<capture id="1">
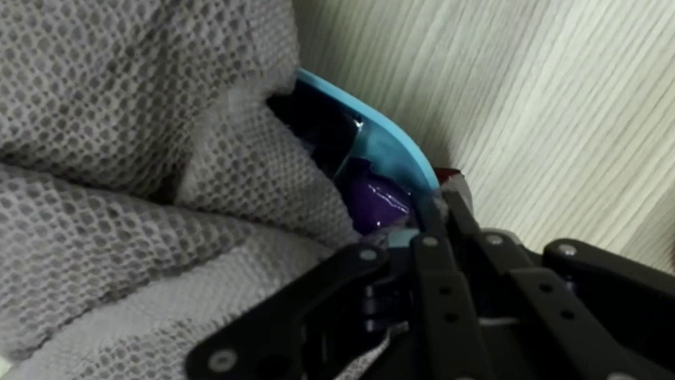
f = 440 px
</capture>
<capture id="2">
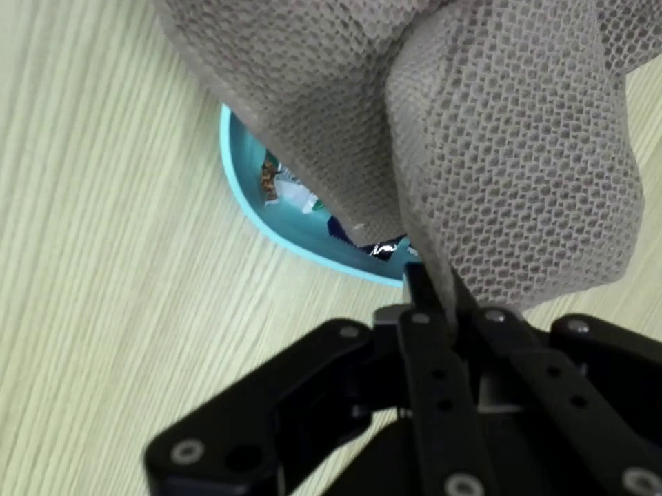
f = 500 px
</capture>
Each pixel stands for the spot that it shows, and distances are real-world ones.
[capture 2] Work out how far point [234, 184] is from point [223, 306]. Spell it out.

Three inches

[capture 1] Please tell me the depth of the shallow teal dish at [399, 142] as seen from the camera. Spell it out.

Seven inches

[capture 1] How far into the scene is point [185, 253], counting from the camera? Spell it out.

Six inches

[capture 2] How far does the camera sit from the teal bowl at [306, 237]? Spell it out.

Ten inches

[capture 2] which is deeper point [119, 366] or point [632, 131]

Point [632, 131]

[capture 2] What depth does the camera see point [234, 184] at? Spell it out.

Nine inches

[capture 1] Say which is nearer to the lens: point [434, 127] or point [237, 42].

Point [237, 42]

